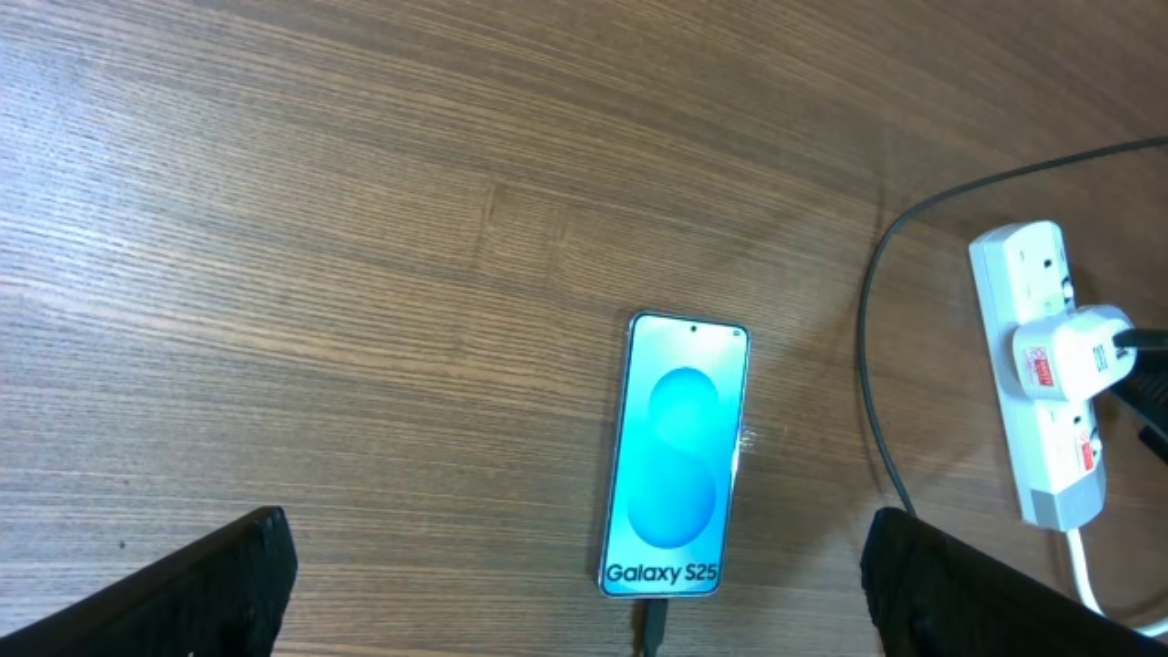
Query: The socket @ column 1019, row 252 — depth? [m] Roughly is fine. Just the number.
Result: 0.37
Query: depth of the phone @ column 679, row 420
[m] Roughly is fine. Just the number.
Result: 0.31
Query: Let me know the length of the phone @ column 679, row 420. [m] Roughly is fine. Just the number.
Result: 0.15
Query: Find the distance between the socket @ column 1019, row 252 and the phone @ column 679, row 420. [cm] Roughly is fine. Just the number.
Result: 25
